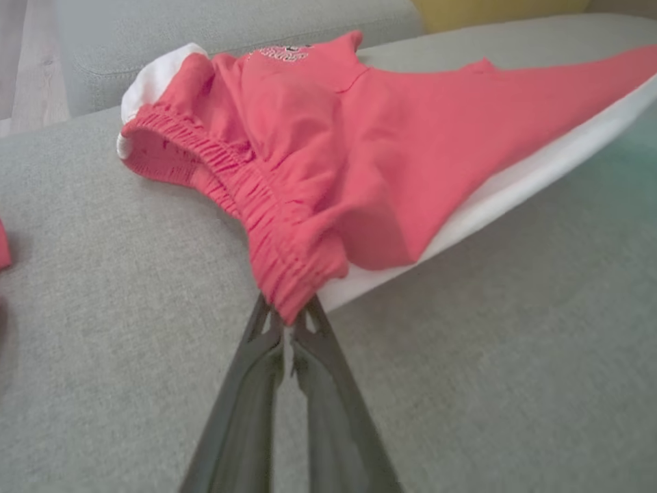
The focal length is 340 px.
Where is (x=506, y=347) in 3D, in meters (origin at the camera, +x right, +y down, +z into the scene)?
(0.080, 0.046, 0.163)

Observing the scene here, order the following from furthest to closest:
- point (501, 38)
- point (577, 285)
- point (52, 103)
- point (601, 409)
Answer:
point (52, 103) → point (501, 38) → point (577, 285) → point (601, 409)

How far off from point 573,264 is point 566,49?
0.36 meters

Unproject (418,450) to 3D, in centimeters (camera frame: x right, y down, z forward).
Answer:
(3.4, 7.9, 13.6)

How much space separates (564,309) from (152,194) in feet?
0.77

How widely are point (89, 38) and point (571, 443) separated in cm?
62.4

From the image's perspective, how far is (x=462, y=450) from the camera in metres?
0.14

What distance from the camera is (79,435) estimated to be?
0.12 m

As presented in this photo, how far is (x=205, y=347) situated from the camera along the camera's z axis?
14.6 cm

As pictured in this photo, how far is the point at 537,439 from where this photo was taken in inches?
5.69

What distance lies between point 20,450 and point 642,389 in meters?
0.27

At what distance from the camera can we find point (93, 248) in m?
0.17

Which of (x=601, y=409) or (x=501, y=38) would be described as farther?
(x=501, y=38)

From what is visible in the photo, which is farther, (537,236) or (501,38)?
(501,38)

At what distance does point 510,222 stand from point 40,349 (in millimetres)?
253

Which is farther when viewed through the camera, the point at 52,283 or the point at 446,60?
the point at 446,60

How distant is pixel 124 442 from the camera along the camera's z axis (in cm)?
12.1

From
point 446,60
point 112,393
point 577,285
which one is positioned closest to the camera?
point 112,393

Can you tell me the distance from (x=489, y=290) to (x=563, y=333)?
0.121ft

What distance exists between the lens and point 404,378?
0.490 feet

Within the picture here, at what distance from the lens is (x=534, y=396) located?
0.504 feet

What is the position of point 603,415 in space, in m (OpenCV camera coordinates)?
(0.116, 0.072, 0.153)

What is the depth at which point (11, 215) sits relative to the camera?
0.18 m
